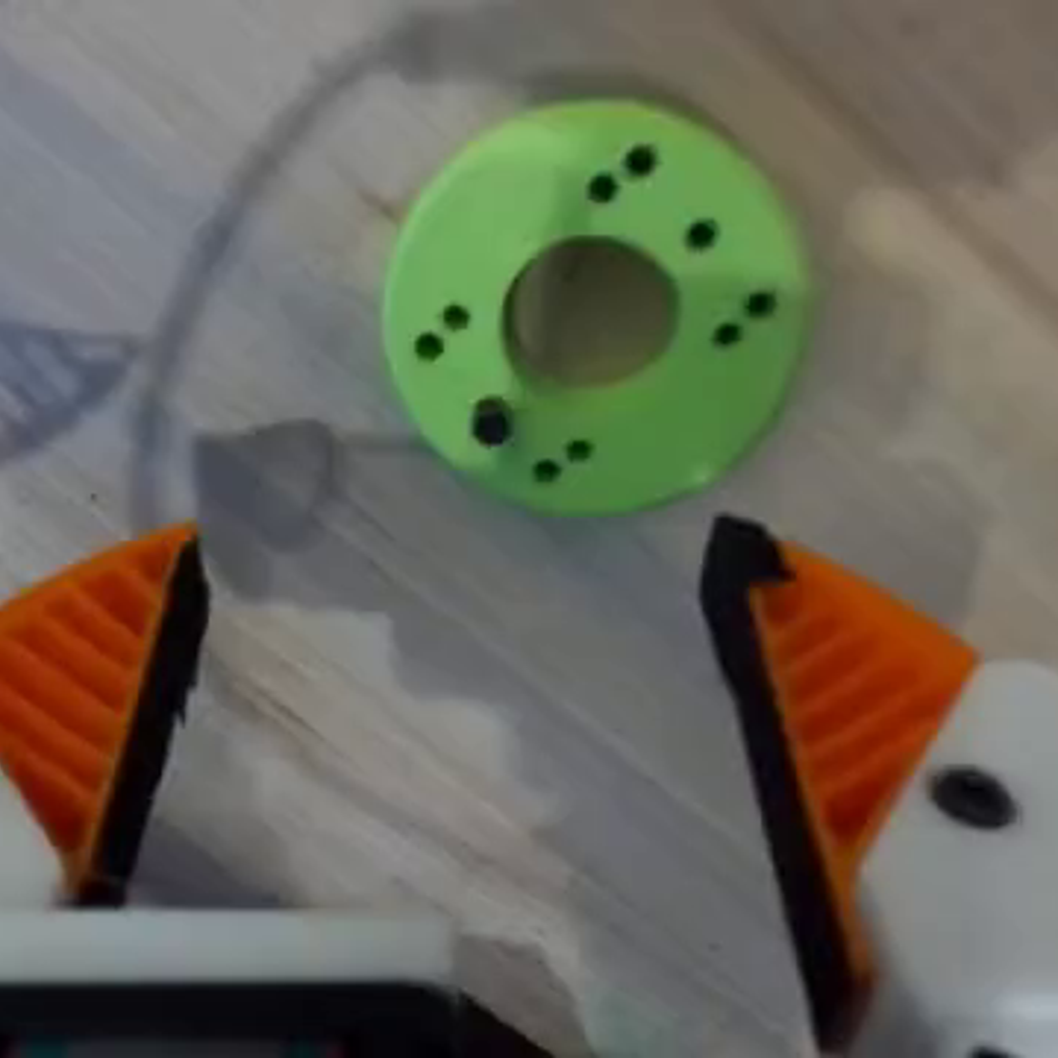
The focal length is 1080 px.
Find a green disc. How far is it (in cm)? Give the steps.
Pixel: (592, 171)
Endpoints: (409, 214), (779, 400)
Size in pixels = √((779 − 409)² + (400 − 214)²) = 414 px
Real size ≈ 8.6 cm
Depth = focal length × real size / size in pixels = 1080 × 8.6 / 414 = 22.4 cm
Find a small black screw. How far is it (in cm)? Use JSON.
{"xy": [971, 794], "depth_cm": 14.6}
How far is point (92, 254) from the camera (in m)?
0.248
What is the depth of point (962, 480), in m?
0.246
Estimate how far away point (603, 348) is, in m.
0.238
